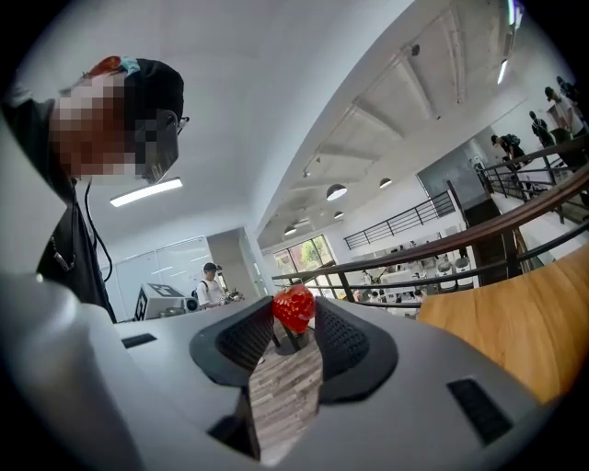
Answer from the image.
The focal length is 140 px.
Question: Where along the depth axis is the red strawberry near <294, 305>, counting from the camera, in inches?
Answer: 3.8 inches

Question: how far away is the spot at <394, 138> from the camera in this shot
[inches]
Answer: 96.4 inches

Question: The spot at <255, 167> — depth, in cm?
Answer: 155.1 centimeters

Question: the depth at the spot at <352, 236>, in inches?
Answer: 197.1 inches

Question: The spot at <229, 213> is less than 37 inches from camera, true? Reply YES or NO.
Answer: NO

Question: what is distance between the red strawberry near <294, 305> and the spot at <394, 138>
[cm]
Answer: 405.7 centimeters

